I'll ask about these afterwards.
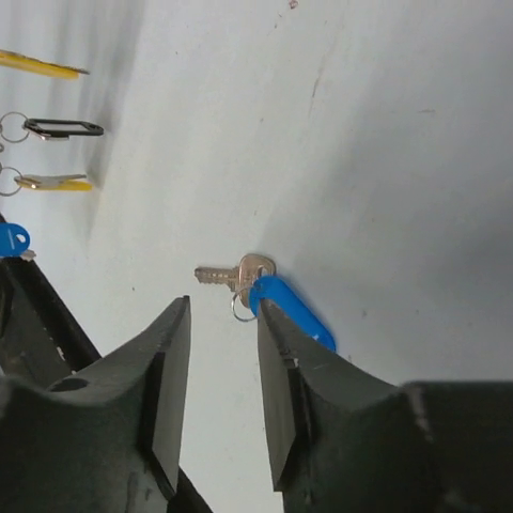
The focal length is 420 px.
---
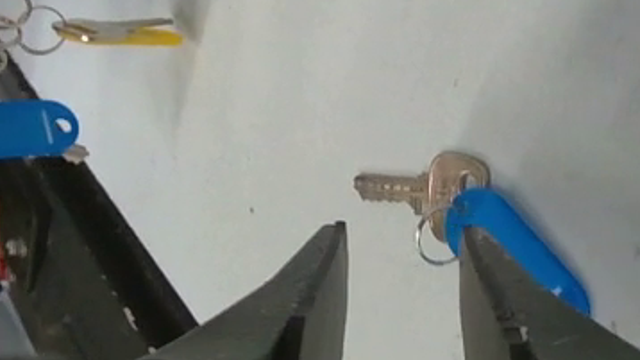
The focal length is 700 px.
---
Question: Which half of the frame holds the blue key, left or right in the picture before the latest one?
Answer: left

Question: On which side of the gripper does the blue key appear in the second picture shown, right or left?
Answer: left

